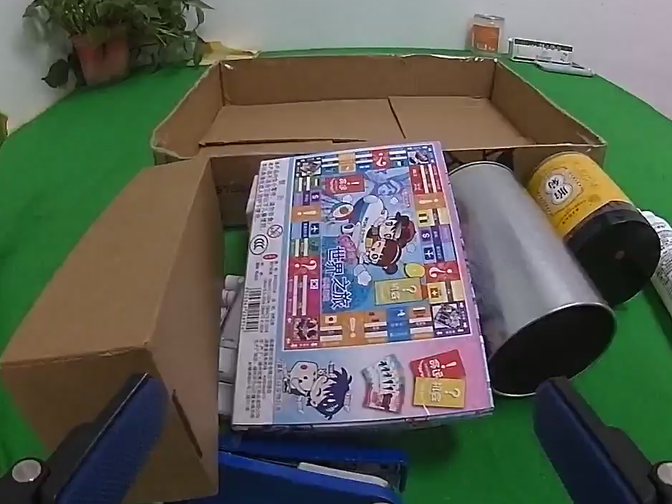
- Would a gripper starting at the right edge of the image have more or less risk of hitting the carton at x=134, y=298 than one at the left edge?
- less
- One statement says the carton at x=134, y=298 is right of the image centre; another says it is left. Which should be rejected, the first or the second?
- the first
